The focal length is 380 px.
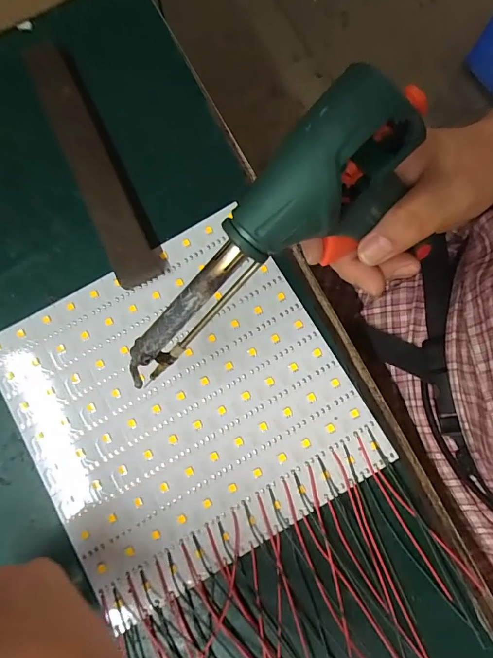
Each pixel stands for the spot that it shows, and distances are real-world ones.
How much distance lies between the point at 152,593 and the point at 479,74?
65.65 inches

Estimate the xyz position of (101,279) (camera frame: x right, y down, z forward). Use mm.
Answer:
(-106, -36, 276)

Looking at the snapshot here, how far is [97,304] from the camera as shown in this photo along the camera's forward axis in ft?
0.902

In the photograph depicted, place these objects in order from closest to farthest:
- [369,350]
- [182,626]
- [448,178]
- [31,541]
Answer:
[448,178] < [182,626] < [31,541] < [369,350]

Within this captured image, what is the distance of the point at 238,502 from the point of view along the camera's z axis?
25.2cm

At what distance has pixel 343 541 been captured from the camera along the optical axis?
0.815ft

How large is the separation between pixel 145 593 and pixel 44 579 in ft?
0.240

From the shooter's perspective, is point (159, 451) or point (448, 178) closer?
point (448, 178)

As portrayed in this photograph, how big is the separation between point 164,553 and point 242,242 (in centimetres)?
20.7

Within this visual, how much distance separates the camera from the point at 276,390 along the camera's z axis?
263 millimetres

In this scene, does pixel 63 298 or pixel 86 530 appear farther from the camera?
pixel 63 298

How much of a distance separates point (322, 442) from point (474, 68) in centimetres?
154.3

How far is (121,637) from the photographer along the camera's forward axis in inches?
9.44

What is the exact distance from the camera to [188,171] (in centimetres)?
29.3

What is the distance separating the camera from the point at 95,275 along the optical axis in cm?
27.6

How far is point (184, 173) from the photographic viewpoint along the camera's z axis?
29.3 cm

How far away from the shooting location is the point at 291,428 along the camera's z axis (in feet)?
0.848

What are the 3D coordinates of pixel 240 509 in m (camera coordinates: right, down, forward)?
(-0.004, 0.120, 0.251)

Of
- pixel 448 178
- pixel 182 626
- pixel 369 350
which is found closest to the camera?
pixel 448 178

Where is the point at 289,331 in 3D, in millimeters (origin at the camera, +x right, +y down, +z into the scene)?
(31, 2, 269)

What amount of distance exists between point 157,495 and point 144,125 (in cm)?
27.3

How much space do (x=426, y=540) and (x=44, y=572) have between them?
0.753 feet
